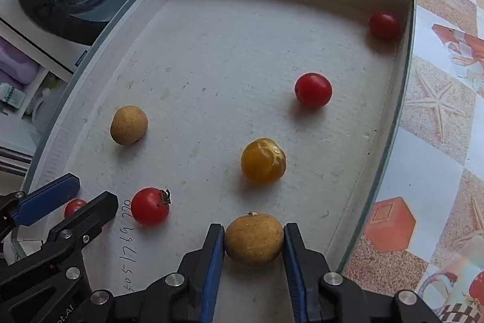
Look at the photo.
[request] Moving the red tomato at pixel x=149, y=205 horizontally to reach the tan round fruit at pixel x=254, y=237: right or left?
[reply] Right.
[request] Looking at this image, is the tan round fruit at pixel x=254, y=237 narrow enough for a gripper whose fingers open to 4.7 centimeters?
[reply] Yes.
